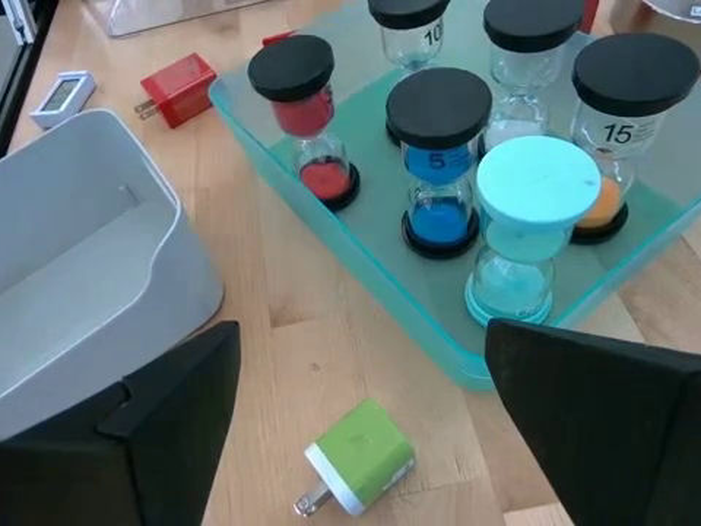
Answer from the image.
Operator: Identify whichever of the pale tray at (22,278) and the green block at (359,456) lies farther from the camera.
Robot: The pale tray
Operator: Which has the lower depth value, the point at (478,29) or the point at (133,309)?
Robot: The point at (133,309)
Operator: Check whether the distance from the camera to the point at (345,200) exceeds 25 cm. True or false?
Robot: True
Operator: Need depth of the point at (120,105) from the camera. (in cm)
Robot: 43 cm
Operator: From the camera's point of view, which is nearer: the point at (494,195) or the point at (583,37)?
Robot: The point at (494,195)
